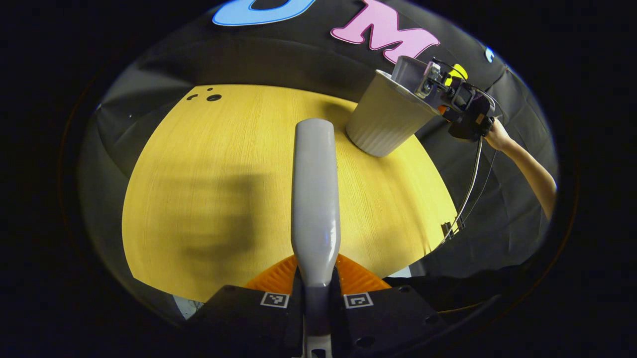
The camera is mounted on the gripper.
1. Find the distance between the broom at x=314, y=189 and the camera.
(A) 7.3 cm (B) 16.9 cm (C) 11.1 cm (D) 25.8 cm
C
2. What's the distance to the yellow table at x=224, y=174 from the camera position?
(A) 16.2 cm (B) 49.2 cm (C) 28.2 cm
C
3. I want to know how far point x=241, y=79 is from the camera.
(A) 9.3 cm (B) 20.4 cm (C) 44.4 cm (D) 97.0 cm
C
